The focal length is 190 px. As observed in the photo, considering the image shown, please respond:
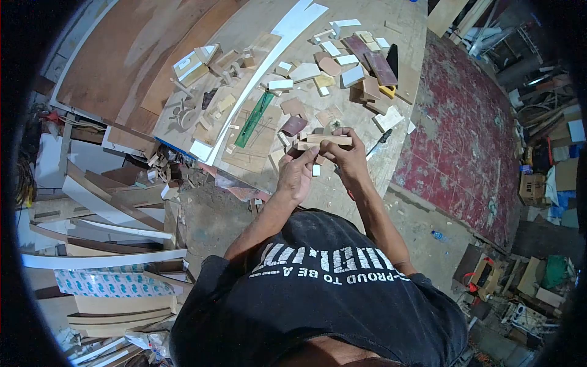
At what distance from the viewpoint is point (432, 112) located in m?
1.335

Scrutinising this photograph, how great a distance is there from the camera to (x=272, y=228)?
38.4cm

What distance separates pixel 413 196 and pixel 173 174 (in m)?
2.072

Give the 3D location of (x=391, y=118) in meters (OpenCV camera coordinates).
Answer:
(0.383, -0.311, 0.716)

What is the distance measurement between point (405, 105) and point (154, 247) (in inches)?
87.93

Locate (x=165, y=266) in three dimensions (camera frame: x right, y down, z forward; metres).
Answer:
(-1.240, 0.685, 1.244)

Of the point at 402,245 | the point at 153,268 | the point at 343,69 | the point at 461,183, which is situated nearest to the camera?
the point at 402,245

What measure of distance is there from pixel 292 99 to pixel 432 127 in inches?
54.13

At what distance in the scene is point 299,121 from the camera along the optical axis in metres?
0.691

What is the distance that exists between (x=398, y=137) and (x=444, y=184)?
108.8 centimetres

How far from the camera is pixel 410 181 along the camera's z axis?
1.356m

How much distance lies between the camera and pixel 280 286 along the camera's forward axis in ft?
0.681

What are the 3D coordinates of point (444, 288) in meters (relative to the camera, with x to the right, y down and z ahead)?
(1.672, 1.168, 1.530)

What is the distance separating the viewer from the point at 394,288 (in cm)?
21.3

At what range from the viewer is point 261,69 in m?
0.681

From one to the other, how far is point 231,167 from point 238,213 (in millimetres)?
833

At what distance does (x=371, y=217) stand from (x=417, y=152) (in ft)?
4.299

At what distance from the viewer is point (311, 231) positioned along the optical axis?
0.388m

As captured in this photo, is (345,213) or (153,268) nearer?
(345,213)

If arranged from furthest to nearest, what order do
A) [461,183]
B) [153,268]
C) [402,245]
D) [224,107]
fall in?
[461,183]
[153,268]
[224,107]
[402,245]

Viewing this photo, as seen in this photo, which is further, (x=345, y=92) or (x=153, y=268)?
(x=153, y=268)

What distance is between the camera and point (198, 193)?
143.6 centimetres

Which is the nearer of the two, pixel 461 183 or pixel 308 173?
pixel 308 173
